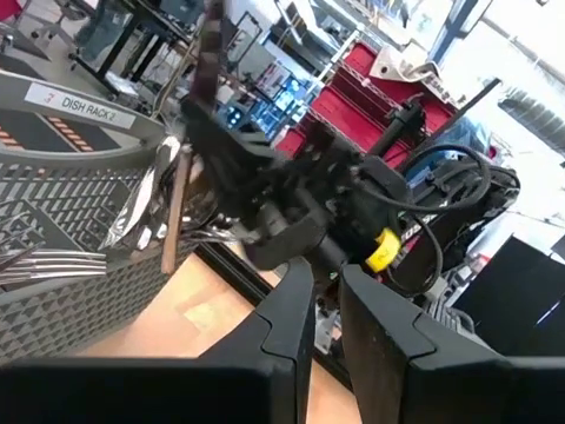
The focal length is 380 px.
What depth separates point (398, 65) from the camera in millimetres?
2215

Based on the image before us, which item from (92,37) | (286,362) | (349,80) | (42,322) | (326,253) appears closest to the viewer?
(286,362)

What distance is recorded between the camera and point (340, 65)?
92.16 inches

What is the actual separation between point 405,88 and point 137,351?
2.227m

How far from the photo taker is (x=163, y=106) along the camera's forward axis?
4.328 m

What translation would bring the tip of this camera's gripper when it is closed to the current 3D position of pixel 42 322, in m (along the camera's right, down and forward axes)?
(-0.169, 0.051, 0.140)

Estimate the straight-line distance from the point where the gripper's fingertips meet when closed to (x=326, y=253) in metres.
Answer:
0.249

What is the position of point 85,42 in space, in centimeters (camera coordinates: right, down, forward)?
(-196.4, -168.5, 385.9)

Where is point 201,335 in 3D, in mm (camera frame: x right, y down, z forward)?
(-102, 156, 485)

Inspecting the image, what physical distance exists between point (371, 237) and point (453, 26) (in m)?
3.096

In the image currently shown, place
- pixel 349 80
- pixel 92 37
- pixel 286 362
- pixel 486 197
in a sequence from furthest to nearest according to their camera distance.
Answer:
pixel 92 37
pixel 349 80
pixel 486 197
pixel 286 362

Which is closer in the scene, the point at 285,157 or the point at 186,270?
the point at 285,157

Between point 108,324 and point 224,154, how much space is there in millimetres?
197

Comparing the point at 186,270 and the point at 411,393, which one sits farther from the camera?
the point at 186,270

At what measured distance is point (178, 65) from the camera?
14.075ft

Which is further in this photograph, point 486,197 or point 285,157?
point 486,197

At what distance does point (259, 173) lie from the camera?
293 millimetres

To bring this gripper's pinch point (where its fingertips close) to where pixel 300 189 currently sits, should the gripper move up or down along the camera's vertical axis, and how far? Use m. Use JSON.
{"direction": "up", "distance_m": 0.038}

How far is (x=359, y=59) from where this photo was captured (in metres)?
2.323

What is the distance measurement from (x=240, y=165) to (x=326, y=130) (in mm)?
79

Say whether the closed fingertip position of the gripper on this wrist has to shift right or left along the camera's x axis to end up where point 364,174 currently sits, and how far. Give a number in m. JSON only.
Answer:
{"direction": "right", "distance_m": 0.062}

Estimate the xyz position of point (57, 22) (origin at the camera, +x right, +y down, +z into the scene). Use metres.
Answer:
(-2.173, -1.824, 3.740)

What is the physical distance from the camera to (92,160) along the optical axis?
1.048 ft

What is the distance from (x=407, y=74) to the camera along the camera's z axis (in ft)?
7.248

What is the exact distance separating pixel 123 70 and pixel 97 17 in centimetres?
51.8

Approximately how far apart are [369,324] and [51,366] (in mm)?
58

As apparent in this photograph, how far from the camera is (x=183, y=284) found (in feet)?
1.823
